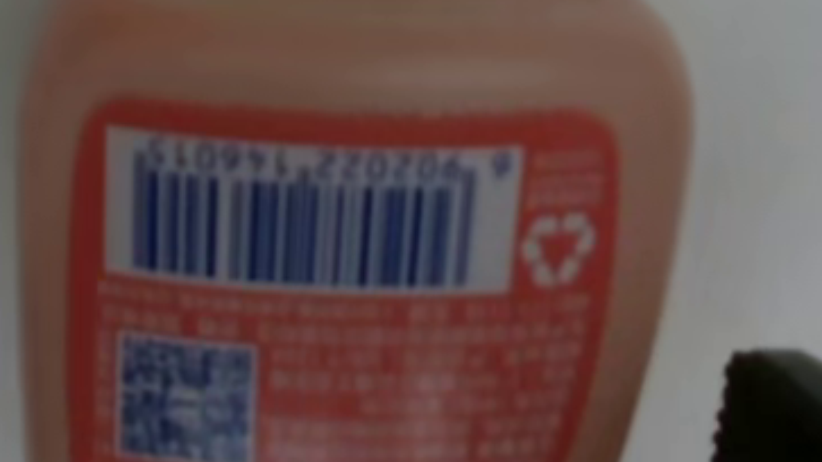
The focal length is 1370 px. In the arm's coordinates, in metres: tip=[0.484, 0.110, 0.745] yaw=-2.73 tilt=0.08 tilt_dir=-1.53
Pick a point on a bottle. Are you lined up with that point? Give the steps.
Bottle: pixel (354, 268)
Where the gripper would land: (255, 406)
Error right in the picture ≈ 0.006 m
Error up in the picture ≈ 0.023 m
Picture right, in the arm's axes = (cos(yaw), sin(yaw)) = (cos(-2.73), sin(-2.73)) = (-0.916, -0.400)
Picture up, in the arm's axes = (-sin(yaw), cos(yaw)) = (0.400, -0.916)
Move = error right × picture right + error up × picture up = 0.006 × (-0.916, -0.400) + 0.023 × (0.400, -0.916) = (0.004, -0.023) m
Target = tip + move = (0.484, 0.110) + (0.004, -0.023) = (0.488, 0.087) m
Distance to move = √(0.004² + (-0.023)²) = 0.023 m
Lined up (within 0.02 m)? 0.023 ≥ 0.02, so no
